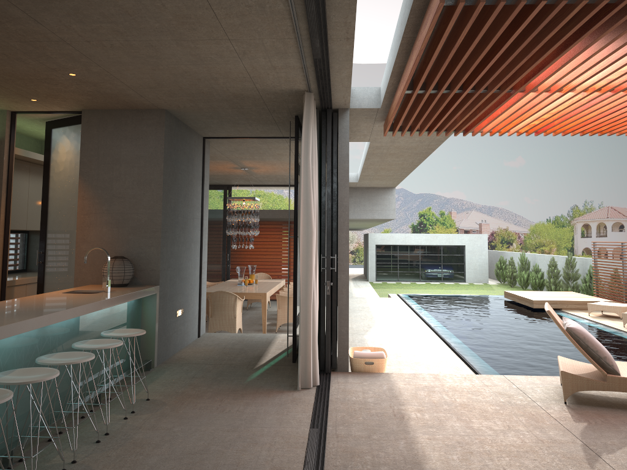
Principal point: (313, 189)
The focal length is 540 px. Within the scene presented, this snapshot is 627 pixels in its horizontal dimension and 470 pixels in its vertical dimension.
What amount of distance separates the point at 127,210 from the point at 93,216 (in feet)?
1.33

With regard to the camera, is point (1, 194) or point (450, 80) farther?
point (1, 194)

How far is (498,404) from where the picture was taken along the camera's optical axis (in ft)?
15.9

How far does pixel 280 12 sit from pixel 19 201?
5.43m

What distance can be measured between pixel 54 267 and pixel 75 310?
286 cm

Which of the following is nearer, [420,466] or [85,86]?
[420,466]

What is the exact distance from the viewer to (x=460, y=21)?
3478 mm

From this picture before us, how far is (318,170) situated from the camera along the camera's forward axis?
20.4 ft

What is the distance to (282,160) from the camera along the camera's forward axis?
34.5ft

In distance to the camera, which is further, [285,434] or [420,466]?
[285,434]

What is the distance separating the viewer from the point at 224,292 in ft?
29.6

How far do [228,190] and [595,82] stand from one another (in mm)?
11969

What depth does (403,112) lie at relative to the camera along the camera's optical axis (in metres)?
5.66

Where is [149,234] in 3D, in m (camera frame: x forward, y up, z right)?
(6.23, -0.51, -1.89)

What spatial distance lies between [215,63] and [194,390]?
10.0 ft

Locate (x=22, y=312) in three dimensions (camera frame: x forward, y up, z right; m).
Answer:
(3.91, -0.89, -2.10)

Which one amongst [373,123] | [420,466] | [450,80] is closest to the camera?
[420,466]

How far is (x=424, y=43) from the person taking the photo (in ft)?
11.9

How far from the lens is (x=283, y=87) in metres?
5.42

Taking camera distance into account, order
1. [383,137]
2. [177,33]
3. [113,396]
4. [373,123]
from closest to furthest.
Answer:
[177,33] → [113,396] → [373,123] → [383,137]

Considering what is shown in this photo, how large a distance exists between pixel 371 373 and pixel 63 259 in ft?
12.9

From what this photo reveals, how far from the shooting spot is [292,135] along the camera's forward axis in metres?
7.93

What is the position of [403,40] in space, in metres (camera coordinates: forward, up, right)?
(4.09, 1.13, 0.68)
